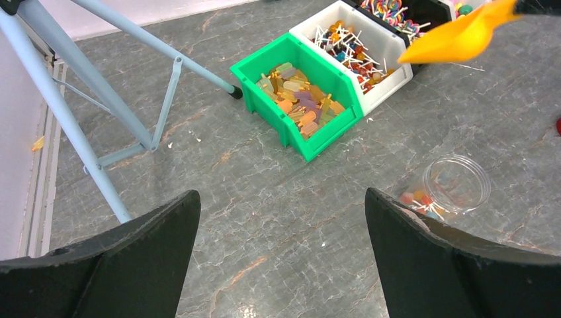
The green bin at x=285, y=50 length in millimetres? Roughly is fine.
183mm

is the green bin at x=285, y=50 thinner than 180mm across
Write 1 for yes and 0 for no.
1

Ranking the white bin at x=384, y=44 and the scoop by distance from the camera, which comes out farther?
the white bin

